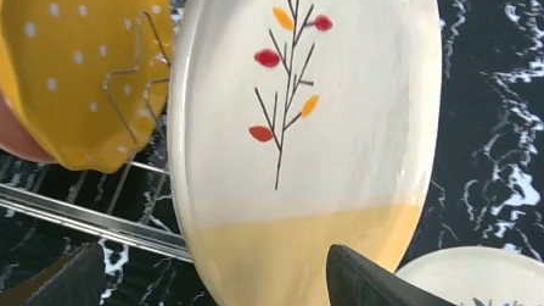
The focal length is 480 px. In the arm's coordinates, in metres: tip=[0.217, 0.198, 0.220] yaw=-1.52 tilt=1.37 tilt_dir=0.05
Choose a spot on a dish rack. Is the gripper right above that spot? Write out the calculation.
Dish rack: at (123, 207)
Where the gripper would land: (214, 293)
Error right in the picture ~ -0.075 m
Error up in the picture ~ 0.121 m
Picture right, in the arm's axes = (cos(yaw), sin(yaw)) = (cos(-1.52), sin(-1.52)) = (0.051, -0.999)
Picture up, in the arm's axes = (-sin(yaw), cos(yaw)) = (0.999, 0.051)
Move = error right * picture right + error up * picture up = -0.075 * (0.051, -0.999) + 0.121 * (0.999, 0.051) = (0.117, 0.081) m
New position = tip + move = (0.217, 0.198) + (0.117, 0.081) = (0.334, 0.279) m
Distance to move = sqrt(0.117**2 + 0.081**2) = 0.142 m
Lined up (within 0.02 m)? 0.142 >= 0.02, so no
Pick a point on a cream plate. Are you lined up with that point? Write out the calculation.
Cream plate: at (510, 288)
Where the gripper would land: (214, 293)
Error right in the picture ~ 0.216 m
Error up in the picture ~ 0.050 m
Picture right, in the arm's axes = (cos(yaw), sin(yaw)) = (cos(-1.52), sin(-1.52)) = (0.051, -0.999)
Picture up, in the arm's axes = (-sin(yaw), cos(yaw)) = (0.999, 0.051)
Move = error right * picture right + error up * picture up = 0.216 * (0.051, -0.999) + 0.050 * (0.999, 0.051) = (0.061, -0.213) m
New position = tip + move = (0.217, 0.198) + (0.061, -0.213) = (0.278, -0.015) m
Distance to move = sqrt(0.061**2 + (-0.213)**2) = 0.222 m
Lined up (within 0.02 m)? 0.222 >= 0.02, so no
